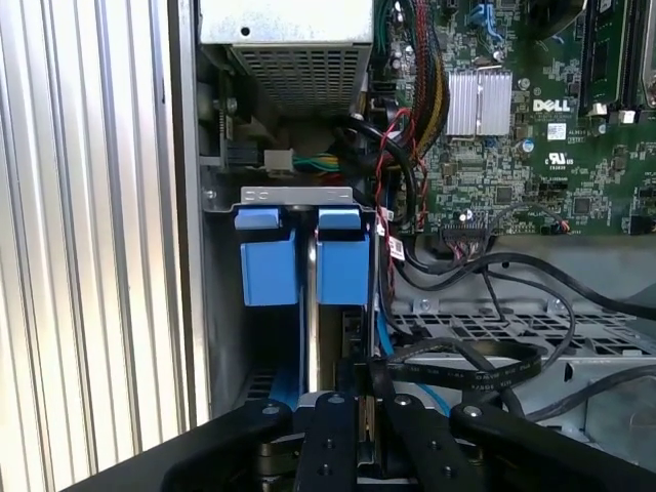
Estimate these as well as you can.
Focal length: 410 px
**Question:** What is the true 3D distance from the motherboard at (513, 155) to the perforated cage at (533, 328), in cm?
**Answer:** approx 12.4 cm

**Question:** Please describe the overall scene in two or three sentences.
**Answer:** The photo looks down into an opened computer chassis, with a green circuit board at the upper right, a metal box with a perforated face at the top, and two blue plastic parts near the centre. Numerous cables, mostly black with some red, yellow and blue ones, run through the interior. A ridged, light-coloured surface lies along the left side, and a black gripper extends in from the bottom edge.

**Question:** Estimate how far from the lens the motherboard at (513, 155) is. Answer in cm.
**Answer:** Around 29.3 cm.

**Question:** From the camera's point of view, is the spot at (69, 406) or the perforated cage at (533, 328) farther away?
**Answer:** Farther: the spot at (69, 406)

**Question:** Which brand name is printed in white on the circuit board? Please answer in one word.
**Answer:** Dell

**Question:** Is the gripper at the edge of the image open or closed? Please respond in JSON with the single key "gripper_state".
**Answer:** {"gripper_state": "closed"}

